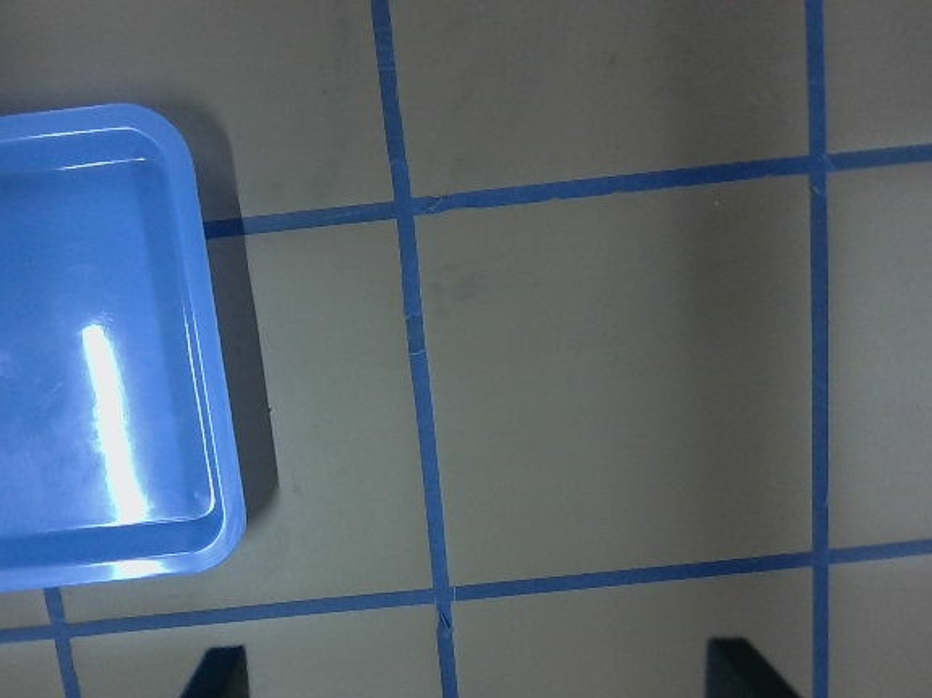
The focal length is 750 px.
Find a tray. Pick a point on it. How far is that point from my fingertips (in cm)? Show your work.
Where the fingertips would meet: pixel (472, 659), depth ≈ 16.0 cm
Tray: pixel (65, 449), depth ≈ 46.1 cm
Ahead = object depth − fingertip depth = 46.1 − 16.0 = 30.1 cm
Right of the fingertips ≈ -22.6 cm
Down from the fingertips ≈ -2.1 cm
Straight-line distance = √(ahead² + right² + down²) = √(30.1² + (-22.6)² + (-2.1)²) = 37.7 cm
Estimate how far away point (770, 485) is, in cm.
46.6
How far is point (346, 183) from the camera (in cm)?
43.4
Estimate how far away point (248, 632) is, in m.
0.484
